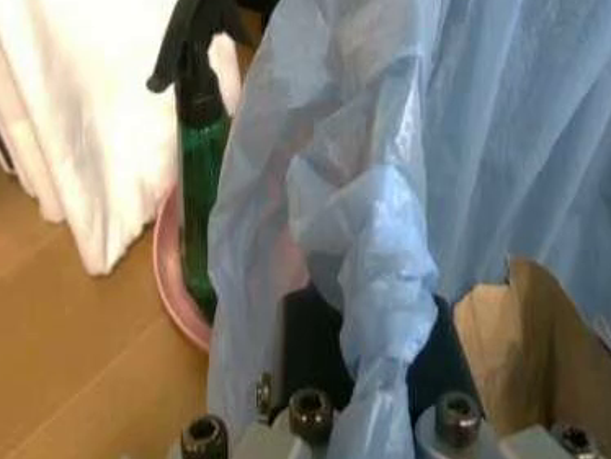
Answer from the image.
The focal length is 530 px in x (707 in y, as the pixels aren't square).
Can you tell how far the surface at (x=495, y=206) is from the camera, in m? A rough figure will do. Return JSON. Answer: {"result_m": 0.21}
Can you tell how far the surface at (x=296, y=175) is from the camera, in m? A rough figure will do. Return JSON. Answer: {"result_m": 0.12}
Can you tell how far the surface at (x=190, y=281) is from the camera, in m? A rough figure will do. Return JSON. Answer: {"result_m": 0.44}
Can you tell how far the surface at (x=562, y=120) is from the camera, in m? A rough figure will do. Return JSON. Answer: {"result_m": 0.19}
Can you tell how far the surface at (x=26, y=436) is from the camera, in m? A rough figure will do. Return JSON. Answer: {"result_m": 0.43}
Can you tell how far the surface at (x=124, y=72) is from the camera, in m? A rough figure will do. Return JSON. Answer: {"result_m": 0.45}
